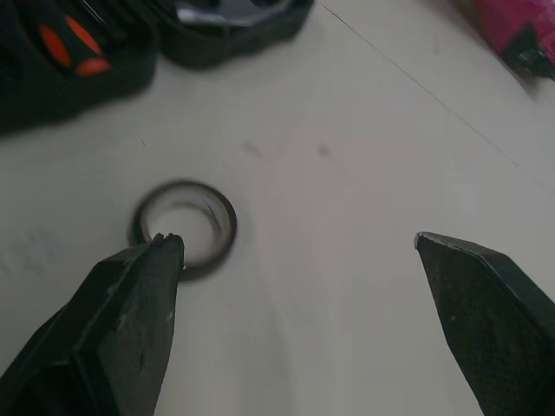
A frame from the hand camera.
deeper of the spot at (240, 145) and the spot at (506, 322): the spot at (240, 145)
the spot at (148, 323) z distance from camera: 71 millimeters
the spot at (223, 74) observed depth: 235 millimeters
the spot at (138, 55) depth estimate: 197 millimeters
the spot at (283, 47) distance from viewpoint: 273 millimeters
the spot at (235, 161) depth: 199 millimeters
